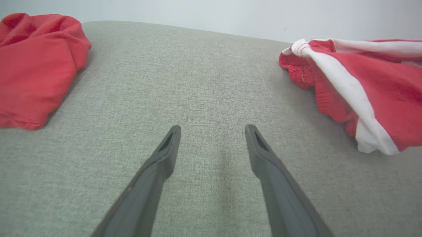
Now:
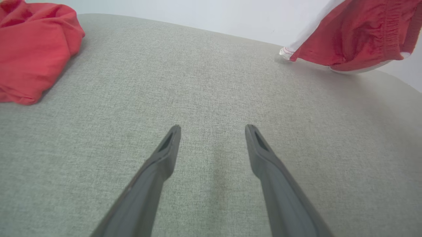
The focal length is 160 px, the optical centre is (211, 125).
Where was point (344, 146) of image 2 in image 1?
[379, 162]
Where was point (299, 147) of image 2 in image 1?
[330, 167]
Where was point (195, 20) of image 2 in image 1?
[202, 21]
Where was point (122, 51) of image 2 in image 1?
[130, 62]
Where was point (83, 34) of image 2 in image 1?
[89, 46]
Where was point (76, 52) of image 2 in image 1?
[82, 66]
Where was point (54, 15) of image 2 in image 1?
[58, 28]
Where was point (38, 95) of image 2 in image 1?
[44, 119]
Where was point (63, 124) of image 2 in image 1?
[72, 151]
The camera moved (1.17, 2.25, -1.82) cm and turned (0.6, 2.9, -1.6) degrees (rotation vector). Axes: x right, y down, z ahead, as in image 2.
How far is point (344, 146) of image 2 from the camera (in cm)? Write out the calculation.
In image 1: (379, 162)
Lens distortion: too large to triangulate
Depth ≈ 19.9 cm
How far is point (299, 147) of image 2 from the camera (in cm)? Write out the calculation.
In image 1: (330, 167)
Lens distortion: small
With the camera's turn undone = (330, 167) rotated by (-0.6, -2.9, 1.6) degrees = (317, 170)
Parallax in y = 170 - 147 = 23 px
Pixels from centre = 170 - 125 = 45 px
Depth = (focal length * move down - pixels from centre * move ahead) / parallax = (160 * 2.25 - 45 * (-1.82)) / 23 = (360 - (-81.9)) / 23 = 441.9 / 23 = 19.2 cm
